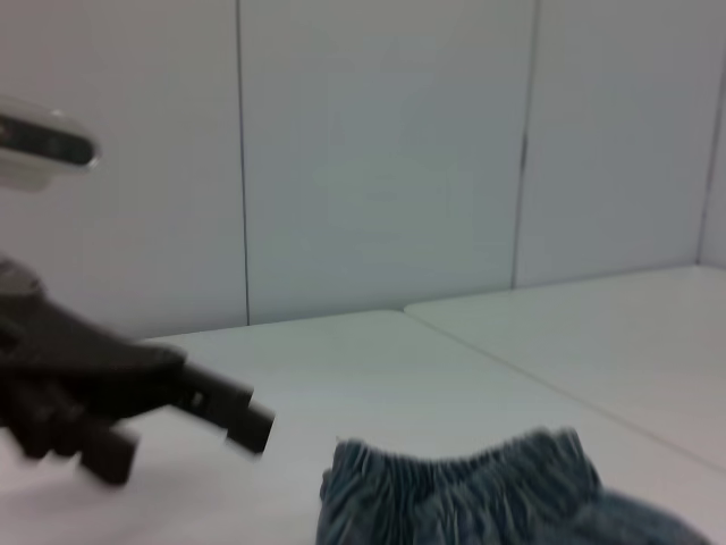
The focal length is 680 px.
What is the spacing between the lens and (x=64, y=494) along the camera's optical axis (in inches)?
18.06

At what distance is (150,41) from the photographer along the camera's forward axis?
0.675 meters

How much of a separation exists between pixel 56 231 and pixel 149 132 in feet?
0.443

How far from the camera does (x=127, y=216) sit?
2.347 ft

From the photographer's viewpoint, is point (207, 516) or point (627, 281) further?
point (627, 281)

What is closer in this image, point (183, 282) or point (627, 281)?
point (183, 282)

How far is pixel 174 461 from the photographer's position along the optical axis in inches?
19.65

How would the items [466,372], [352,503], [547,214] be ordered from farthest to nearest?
[547,214]
[466,372]
[352,503]

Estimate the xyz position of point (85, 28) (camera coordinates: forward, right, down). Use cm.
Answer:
(65.0, -26.7, -23.0)

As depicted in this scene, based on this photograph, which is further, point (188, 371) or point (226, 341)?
point (226, 341)

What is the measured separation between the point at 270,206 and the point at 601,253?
509mm

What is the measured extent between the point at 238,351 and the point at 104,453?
1.338 ft

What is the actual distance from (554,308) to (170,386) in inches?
23.95

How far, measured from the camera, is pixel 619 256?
3.358 feet

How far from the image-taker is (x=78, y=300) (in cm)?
72.2

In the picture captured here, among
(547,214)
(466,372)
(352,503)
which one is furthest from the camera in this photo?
(547,214)

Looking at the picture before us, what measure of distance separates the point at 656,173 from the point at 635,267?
0.142m

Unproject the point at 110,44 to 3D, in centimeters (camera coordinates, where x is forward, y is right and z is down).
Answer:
(66.2, -24.8, -21.9)

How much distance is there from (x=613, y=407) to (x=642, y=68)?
0.554 m

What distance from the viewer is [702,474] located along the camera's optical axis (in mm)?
480

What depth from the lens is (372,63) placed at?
30.55 inches

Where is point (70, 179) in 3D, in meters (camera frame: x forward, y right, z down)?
(0.682, -0.295, -0.093)

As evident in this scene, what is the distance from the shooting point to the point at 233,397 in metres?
0.381
